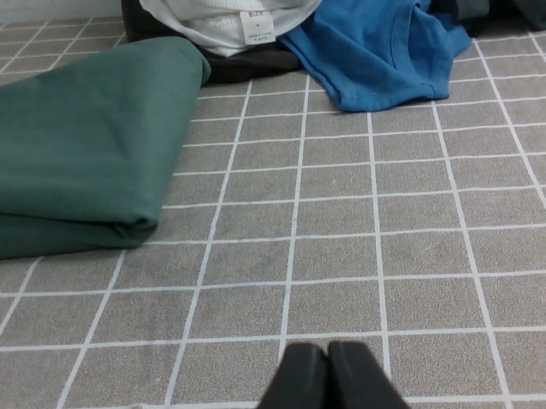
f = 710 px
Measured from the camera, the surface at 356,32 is 58.5 centimeters away.
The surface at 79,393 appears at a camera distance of 33.7 centimeters.
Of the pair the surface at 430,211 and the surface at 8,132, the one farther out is the surface at 8,132.
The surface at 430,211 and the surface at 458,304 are 8.3 centimeters apart.
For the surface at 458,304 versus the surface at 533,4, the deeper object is the surface at 533,4.
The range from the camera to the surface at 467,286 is 36.6 centimeters.
